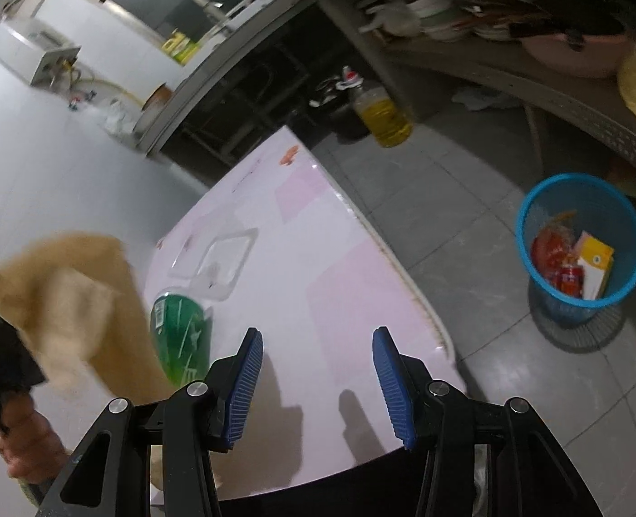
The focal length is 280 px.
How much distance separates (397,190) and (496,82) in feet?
1.833

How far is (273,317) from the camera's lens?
25.1 centimetres

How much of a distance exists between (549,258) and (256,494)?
59.5 centimetres

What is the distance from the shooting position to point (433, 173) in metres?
0.869

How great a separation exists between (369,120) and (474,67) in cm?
63.4

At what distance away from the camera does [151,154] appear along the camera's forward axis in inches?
43.45

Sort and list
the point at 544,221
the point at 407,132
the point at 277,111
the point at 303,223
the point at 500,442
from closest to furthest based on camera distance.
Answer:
the point at 500,442, the point at 303,223, the point at 544,221, the point at 407,132, the point at 277,111

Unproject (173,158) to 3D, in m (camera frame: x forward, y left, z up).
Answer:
(1.199, 0.721, 0.505)

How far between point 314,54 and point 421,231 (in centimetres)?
113.9

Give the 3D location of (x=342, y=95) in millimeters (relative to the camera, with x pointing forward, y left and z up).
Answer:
(1078, -107, 719)

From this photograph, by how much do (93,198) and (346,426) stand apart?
100.9 cm

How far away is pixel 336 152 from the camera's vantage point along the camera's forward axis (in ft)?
4.494

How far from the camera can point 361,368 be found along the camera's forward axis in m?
0.168

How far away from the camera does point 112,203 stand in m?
0.775

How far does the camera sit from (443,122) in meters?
0.954

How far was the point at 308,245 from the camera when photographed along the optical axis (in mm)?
272

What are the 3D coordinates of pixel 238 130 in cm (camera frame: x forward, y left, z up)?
(157.6, 50.1, 80.6)

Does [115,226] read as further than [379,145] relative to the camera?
No

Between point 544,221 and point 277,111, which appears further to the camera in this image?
point 277,111

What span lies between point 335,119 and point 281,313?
1165mm

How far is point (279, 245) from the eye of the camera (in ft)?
1.004

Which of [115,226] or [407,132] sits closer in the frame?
[115,226]

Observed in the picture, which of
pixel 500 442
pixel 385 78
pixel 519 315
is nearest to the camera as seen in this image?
pixel 500 442
